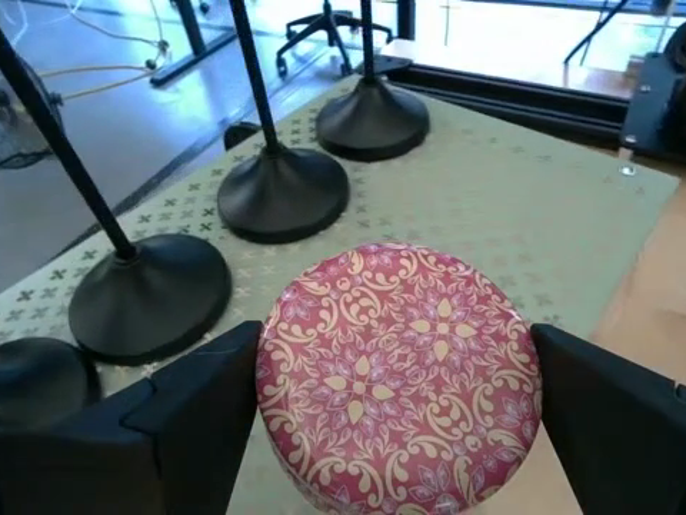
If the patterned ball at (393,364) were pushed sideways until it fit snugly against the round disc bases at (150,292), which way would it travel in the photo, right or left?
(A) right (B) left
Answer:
B
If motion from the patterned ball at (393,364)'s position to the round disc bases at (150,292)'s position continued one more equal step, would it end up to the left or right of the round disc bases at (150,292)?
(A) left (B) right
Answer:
A
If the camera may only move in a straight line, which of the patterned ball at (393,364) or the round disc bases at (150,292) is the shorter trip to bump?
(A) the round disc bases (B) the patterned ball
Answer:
B
